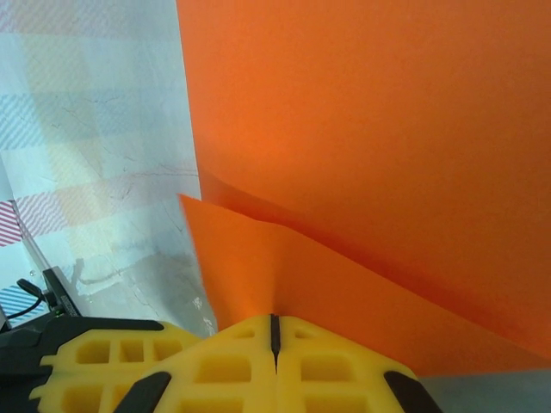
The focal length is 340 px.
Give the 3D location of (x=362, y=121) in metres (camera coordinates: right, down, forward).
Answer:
(0.017, -0.016, 0.064)

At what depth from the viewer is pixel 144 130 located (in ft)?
0.435

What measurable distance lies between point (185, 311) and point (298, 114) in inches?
4.57

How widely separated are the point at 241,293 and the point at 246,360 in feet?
0.132

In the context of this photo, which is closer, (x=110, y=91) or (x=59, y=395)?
(x=59, y=395)

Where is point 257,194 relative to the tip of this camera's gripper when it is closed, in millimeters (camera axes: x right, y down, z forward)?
(-5, -39, 1)

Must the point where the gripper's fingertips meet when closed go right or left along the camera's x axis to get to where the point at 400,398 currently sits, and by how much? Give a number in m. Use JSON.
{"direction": "right", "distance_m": 0.020}

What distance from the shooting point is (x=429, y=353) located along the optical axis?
0.218 feet

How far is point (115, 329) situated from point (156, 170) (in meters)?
0.062

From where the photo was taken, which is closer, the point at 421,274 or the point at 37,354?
the point at 421,274

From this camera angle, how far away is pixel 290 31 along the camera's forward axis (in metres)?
0.070

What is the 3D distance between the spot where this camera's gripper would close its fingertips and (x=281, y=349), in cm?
2.2

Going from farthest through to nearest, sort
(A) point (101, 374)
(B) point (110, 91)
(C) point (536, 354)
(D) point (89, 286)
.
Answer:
(D) point (89, 286)
(B) point (110, 91)
(A) point (101, 374)
(C) point (536, 354)

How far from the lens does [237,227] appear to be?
0.329 feet

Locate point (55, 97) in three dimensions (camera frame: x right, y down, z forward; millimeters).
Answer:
(-134, -69, 208)

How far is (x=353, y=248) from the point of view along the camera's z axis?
0.246 ft

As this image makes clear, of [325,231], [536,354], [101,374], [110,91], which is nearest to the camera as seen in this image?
[536,354]

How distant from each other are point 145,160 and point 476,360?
128 millimetres

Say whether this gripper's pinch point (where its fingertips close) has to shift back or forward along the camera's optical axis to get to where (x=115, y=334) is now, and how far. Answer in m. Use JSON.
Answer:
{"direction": "forward", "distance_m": 0.029}

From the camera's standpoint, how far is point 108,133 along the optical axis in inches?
6.39

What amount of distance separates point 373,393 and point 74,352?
0.323 feet

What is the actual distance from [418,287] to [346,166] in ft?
0.092

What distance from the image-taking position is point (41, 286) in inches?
19.49

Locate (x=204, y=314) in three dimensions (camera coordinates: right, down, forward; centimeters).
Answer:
(-2.8, 4.5, 14.2)

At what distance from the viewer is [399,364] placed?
66 millimetres

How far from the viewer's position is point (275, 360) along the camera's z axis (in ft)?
0.221

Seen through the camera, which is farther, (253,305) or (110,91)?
(110,91)
